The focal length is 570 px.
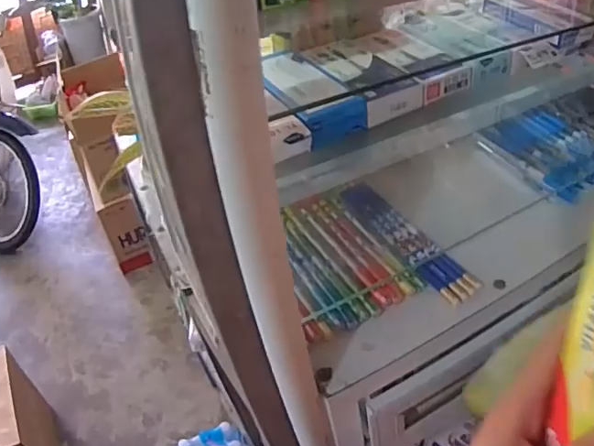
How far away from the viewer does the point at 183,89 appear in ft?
0.627

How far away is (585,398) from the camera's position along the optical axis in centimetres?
22.1

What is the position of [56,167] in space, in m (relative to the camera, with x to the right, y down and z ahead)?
(-1.218, -0.220, 2.629)

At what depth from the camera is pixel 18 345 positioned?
1.822 metres

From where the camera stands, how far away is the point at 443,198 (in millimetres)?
520

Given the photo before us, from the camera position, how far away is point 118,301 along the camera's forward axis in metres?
1.973

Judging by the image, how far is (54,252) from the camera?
215.5 centimetres

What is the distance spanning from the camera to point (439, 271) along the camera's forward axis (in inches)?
17.90

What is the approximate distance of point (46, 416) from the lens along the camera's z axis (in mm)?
1508

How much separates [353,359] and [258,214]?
0.178 meters

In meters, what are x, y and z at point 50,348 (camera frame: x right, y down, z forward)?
(-0.876, 0.450, 1.804)

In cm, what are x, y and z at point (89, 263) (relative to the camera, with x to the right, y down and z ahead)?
(-83.8, 18.0, 214.4)

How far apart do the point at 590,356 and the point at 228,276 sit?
0.532 ft

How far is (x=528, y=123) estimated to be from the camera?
604 millimetres
